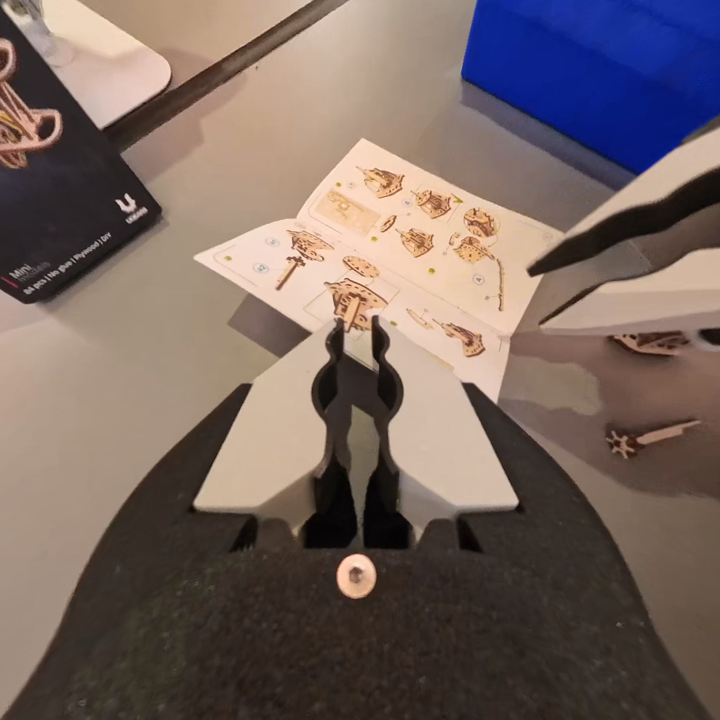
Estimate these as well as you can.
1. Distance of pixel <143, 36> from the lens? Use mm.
roughly 267 millimetres
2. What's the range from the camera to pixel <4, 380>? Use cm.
roughly 18 centimetres
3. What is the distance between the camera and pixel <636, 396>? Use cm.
roughly 19 centimetres
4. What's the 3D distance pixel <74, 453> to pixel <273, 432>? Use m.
roughly 0.16 metres
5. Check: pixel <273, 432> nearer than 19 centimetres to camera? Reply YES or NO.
YES
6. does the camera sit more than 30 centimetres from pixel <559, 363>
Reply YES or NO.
NO
